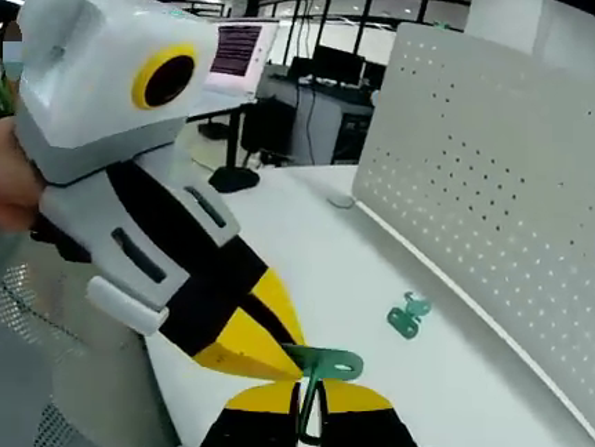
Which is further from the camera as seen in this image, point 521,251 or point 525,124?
point 521,251

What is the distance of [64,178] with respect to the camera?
7.8cm

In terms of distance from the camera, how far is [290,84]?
2.54m

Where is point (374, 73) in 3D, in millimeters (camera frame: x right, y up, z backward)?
(1067, 2147, -3654)

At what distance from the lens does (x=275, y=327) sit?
0.13m

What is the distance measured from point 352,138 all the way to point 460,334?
2229mm

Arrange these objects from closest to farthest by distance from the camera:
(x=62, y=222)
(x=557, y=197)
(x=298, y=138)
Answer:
(x=62, y=222) → (x=557, y=197) → (x=298, y=138)

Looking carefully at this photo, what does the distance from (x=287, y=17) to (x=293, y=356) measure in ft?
21.20

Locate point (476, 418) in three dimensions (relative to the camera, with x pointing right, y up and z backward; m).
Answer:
(0.197, -0.212, -0.221)

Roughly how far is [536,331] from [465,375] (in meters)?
0.14

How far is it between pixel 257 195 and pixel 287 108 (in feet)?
7.34

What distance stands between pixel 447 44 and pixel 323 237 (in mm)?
374

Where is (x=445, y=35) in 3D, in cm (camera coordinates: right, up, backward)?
(22.3, 30.0, -34.1)

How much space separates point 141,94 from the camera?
0.265 ft

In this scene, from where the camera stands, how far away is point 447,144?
0.39 meters

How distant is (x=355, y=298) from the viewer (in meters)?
0.36

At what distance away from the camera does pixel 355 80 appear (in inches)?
109.14

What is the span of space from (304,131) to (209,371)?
243.6cm

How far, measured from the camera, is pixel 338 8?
4115 millimetres

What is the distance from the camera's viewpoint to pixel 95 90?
0.06 meters

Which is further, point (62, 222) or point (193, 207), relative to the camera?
point (193, 207)

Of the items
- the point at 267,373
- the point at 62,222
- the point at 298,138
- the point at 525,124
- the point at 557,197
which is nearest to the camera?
the point at 62,222

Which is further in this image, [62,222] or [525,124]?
[525,124]
